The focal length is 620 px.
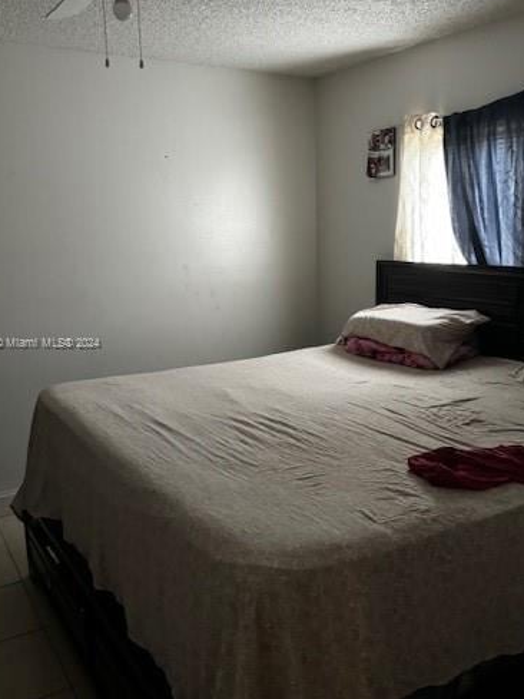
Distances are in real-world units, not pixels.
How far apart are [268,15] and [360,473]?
221 cm

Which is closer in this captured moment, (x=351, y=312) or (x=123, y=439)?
(x=123, y=439)

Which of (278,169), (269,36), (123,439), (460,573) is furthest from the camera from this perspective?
(278,169)

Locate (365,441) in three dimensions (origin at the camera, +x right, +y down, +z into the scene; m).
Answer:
(0.34, 0.30, 2.01)

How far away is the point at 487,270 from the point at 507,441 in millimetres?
1394

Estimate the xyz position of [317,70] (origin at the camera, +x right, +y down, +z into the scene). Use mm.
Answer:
(357, -1799, 3979)

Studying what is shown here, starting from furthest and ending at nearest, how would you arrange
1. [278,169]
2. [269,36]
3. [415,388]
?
[278,169]
[269,36]
[415,388]

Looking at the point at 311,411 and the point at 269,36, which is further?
the point at 269,36

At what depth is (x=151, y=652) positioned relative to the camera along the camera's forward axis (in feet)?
5.18

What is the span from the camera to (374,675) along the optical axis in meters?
1.32

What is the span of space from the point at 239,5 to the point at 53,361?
2.10 m

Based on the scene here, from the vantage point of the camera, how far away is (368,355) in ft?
10.7

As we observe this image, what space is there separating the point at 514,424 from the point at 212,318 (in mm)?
2304

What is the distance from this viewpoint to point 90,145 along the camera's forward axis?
137 inches

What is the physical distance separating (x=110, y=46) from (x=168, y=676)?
3077 millimetres

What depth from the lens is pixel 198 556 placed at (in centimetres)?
138

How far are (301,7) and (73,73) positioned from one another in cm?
135

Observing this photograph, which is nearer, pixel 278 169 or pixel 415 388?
pixel 415 388

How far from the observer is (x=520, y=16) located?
9.49 ft

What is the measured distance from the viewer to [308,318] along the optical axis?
448cm

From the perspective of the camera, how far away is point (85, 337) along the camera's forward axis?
3.63 meters

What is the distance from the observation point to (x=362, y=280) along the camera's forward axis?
13.4 feet

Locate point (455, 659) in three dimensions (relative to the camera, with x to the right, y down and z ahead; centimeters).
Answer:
(46, 74, 147)
